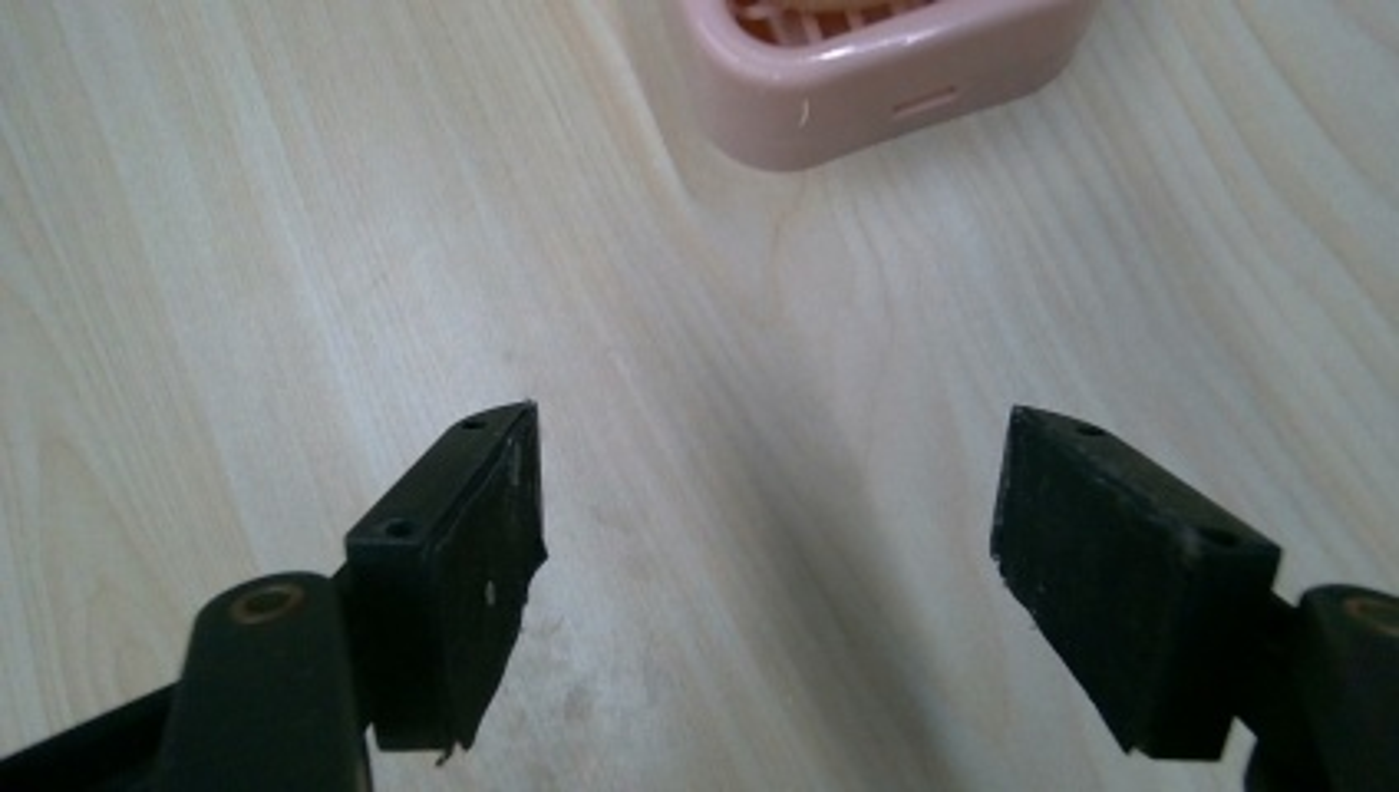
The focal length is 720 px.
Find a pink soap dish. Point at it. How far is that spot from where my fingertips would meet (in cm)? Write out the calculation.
Where the fingertips would meet: at (754, 450), depth ≈ 11.2 cm
Pink soap dish: at (813, 84), depth ≈ 12.4 cm
Ahead = object depth − fingertip depth = 12.4 − 11.2 = 1.2 cm
Right of the fingertips ≈ 1.1 cm
Down from the fingertips ≈ -6.3 cm
Total distance = √(ahead² + right² + down²) = √(1.2² + 1.1² + (-6.3)²) = 6.5 cm
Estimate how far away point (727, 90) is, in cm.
13.2
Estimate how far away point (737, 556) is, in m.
0.150
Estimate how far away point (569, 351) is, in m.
0.157
